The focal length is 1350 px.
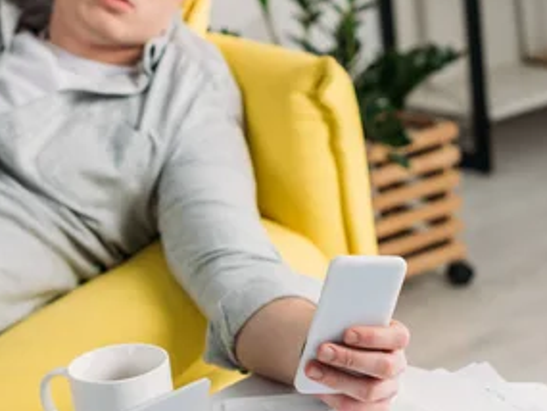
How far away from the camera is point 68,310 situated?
166 centimetres

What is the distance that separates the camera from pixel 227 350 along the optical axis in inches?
54.5

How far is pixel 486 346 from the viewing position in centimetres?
245

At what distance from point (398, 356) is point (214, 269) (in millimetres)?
405

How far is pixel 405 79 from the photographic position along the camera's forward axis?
2700 mm

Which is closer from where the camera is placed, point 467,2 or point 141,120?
point 141,120

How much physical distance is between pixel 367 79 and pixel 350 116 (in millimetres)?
922

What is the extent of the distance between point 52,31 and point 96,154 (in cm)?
26

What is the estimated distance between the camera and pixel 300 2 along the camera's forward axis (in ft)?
9.05

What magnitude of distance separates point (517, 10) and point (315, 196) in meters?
2.33

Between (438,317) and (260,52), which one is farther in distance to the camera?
(438,317)

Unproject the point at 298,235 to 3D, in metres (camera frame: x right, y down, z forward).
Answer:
(0.03, 0.04, 1.82)

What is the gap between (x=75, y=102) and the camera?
184 cm

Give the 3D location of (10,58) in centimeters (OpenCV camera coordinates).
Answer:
(-37, -21, 190)

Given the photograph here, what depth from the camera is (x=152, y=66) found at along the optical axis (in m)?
1.87

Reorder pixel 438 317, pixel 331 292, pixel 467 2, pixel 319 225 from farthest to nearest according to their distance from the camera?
pixel 467 2
pixel 438 317
pixel 319 225
pixel 331 292

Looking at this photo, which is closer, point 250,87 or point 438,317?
point 250,87

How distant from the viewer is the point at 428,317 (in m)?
2.63

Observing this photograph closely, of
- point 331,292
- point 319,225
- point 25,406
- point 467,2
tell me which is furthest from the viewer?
point 467,2

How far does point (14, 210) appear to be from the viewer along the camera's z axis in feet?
5.70

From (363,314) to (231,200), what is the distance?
0.56 metres

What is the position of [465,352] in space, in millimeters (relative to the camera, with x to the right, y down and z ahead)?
(341, 262, 2438)

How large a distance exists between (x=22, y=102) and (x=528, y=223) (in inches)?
60.3
